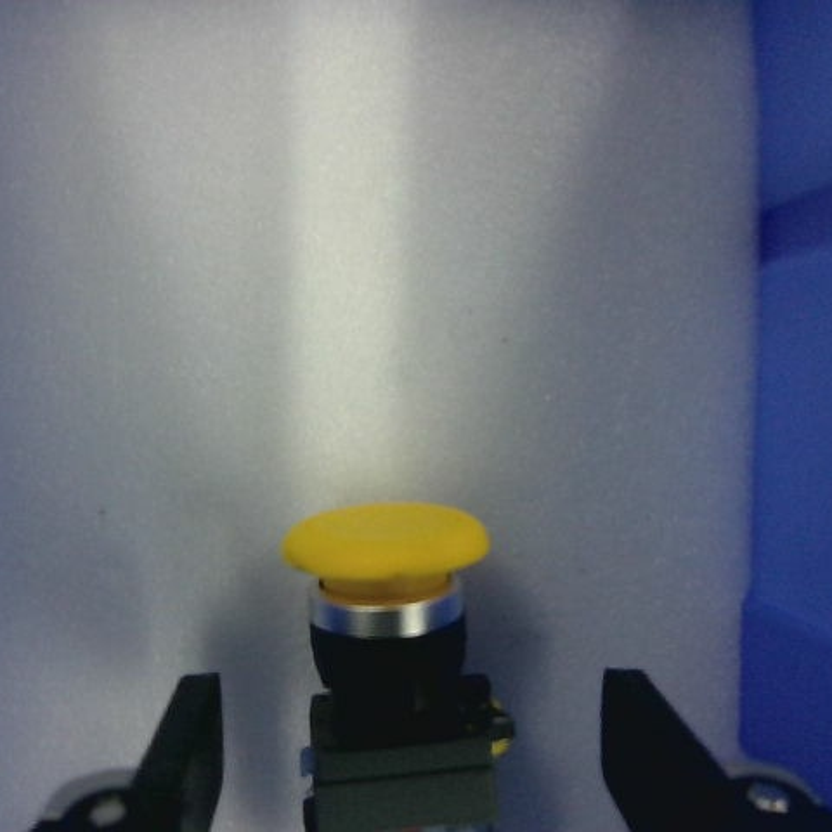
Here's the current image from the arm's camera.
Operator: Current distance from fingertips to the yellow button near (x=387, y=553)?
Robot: 1.4 inches.
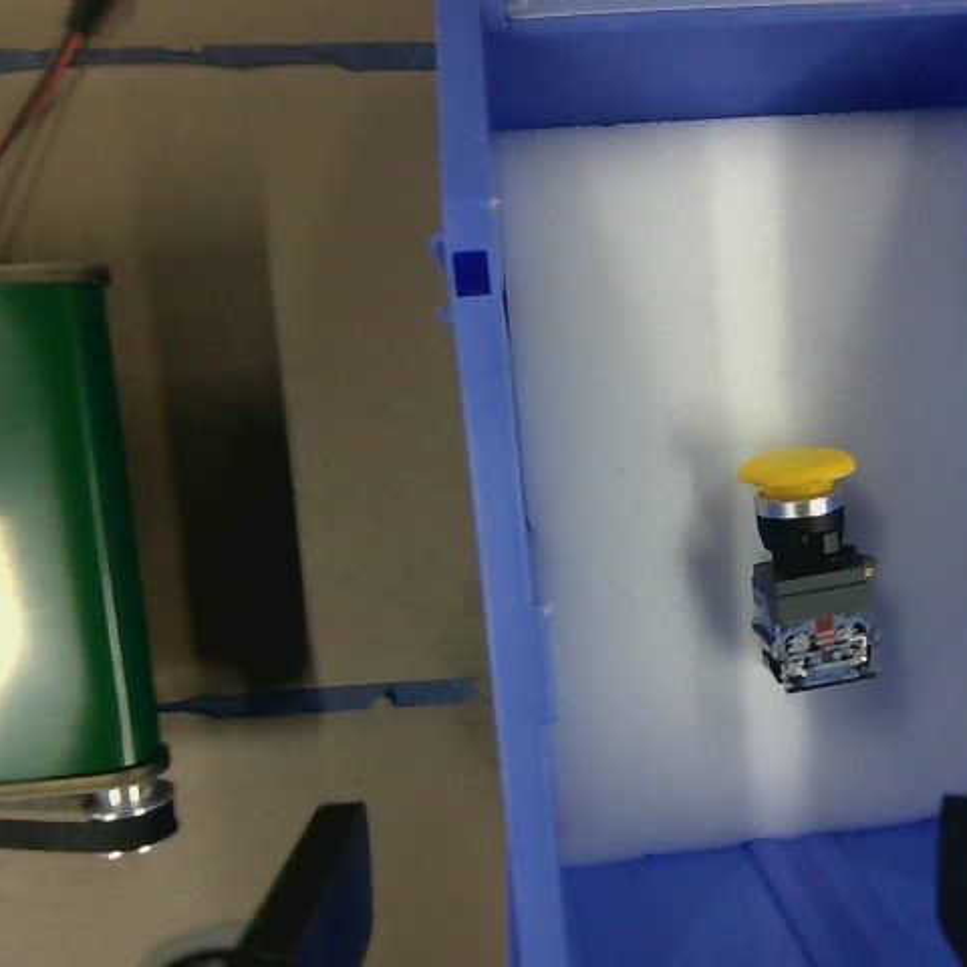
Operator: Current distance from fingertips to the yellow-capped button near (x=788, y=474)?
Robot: 6.6 inches.
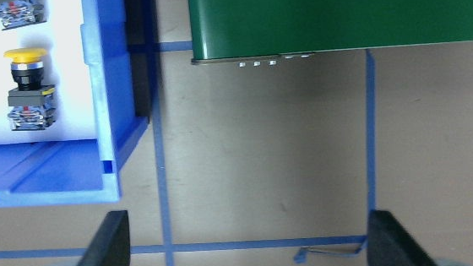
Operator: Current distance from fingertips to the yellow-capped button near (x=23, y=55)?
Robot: 11.7 inches.
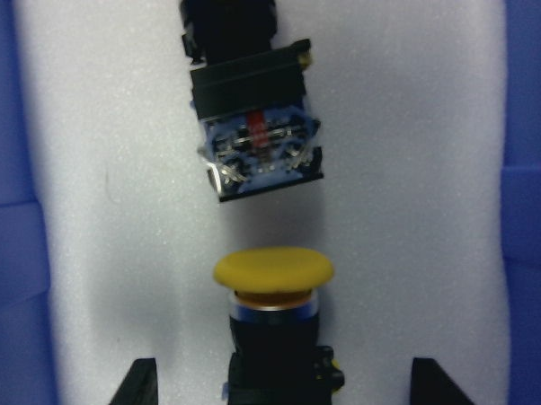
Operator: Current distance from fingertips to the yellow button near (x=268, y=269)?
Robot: 1.9 inches.
